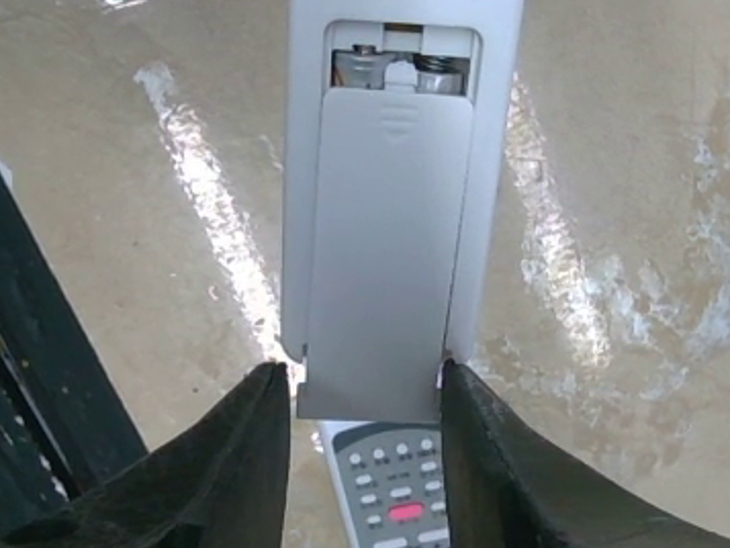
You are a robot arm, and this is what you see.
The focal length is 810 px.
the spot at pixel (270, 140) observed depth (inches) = 11.9
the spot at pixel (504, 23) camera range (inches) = 4.7
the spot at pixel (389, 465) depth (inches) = 12.7
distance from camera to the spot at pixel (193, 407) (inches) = 13.2
